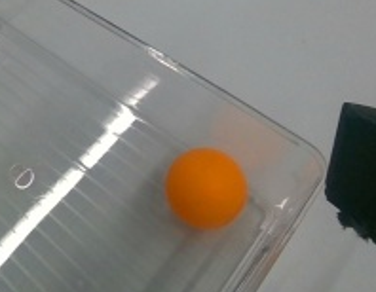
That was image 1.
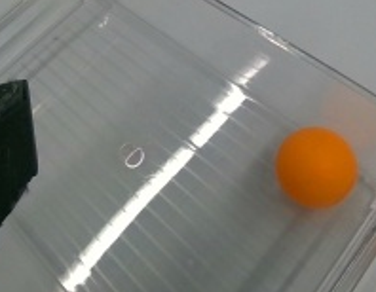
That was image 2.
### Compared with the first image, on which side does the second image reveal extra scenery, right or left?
left

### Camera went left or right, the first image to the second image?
left

